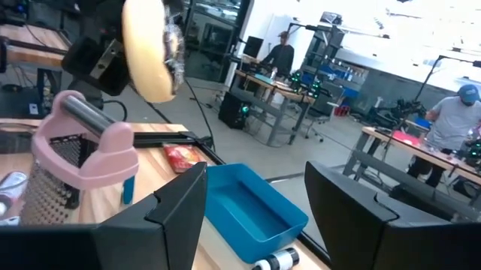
> how much do we shift the wrist sideways to center the fingers on the small bottle at column 278, row 258
Should be 6.3 cm to the right.
> What's the left-right, up-down, front-back correction to get the jaws on the metal grater?
It's 22.1 cm to the left, 10.6 cm down and 13.0 cm forward.
> How deep is the small bottle at column 278, row 258 relative to the fingertips, in the gripper's pointing direction?
25.4 cm from the fingertips.
